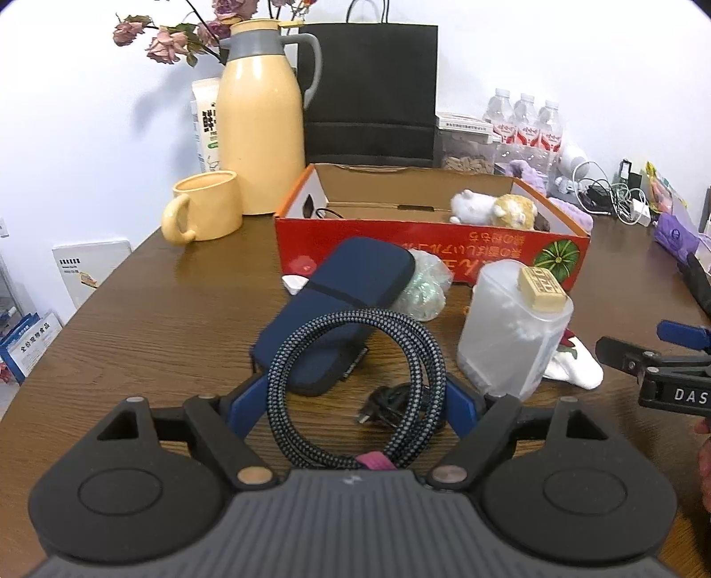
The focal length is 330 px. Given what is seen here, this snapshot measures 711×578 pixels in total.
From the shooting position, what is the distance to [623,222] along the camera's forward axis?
56.5 centimetres

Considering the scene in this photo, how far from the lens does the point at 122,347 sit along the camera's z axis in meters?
0.251

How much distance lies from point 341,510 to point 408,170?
489 mm

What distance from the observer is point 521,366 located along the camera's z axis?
0.182 m

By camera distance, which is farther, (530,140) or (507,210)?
(530,140)

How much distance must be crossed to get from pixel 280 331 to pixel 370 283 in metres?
0.073

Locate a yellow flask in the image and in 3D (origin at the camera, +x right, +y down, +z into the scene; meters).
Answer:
[258,128], at (-0.137, -0.240, 0.418)

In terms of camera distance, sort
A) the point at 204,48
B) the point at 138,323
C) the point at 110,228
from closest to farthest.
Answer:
the point at 138,323 → the point at 204,48 → the point at 110,228

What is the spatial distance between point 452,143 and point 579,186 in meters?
0.375

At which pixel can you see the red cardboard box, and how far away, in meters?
[355, 229], 0.293 meters

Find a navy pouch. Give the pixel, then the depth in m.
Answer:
(356, 275), 0.245 m

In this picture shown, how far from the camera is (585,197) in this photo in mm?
641

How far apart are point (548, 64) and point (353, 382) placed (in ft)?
2.584

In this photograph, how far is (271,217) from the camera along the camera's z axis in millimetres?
484

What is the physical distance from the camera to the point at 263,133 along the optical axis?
424 mm

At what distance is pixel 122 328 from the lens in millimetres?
272

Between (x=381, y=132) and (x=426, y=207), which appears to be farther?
(x=381, y=132)

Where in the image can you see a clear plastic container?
(511, 328)

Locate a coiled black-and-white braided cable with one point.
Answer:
(356, 319)

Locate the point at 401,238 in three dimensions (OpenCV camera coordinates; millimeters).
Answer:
(43, -53, 297)

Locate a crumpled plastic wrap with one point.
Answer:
(426, 285)

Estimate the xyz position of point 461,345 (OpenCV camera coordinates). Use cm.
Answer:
(7.7, 3.5, 23.0)

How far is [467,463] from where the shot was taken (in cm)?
6.3
